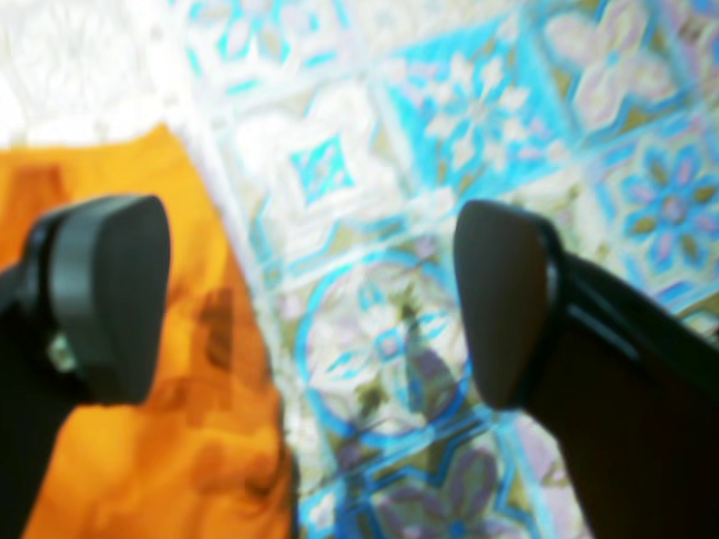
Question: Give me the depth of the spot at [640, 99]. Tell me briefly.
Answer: I'd estimate 30.7 centimeters.

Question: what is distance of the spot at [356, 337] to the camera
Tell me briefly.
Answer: 23.5 centimeters or so.

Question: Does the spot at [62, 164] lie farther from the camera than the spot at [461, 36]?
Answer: No

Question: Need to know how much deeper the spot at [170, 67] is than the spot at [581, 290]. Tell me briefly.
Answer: I'd say 14.3 centimeters.

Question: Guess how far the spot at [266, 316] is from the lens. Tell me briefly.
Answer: Estimated at 22.2 centimeters.

